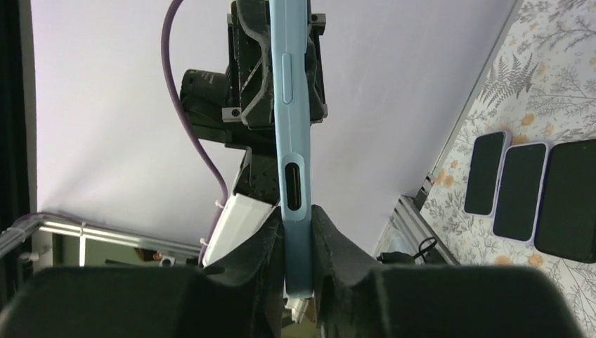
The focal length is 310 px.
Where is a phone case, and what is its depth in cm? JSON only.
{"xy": [507, 137], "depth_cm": 50.3}
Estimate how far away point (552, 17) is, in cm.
48.4
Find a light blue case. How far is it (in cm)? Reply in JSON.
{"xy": [299, 205], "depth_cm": 11.7}
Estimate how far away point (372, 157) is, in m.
0.78
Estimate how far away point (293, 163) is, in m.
0.12
